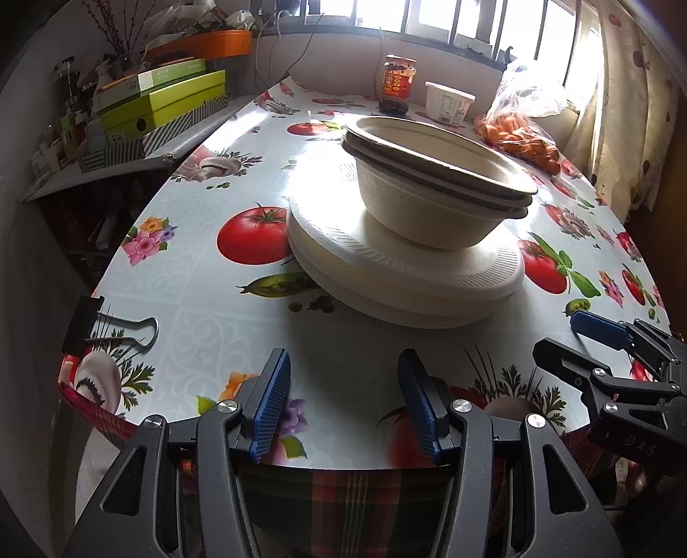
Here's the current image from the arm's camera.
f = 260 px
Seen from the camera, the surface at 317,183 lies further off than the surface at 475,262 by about 0.030 meters.
